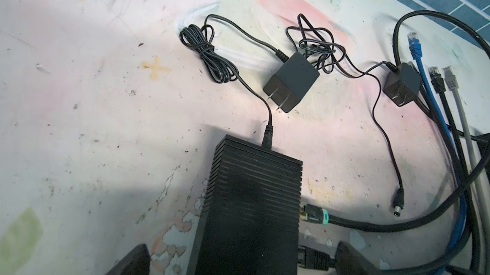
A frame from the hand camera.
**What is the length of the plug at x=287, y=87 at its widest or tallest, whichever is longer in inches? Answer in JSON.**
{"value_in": 2.1}

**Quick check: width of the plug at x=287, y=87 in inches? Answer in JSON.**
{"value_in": 1.3}

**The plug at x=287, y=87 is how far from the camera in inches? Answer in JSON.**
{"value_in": 7.4}

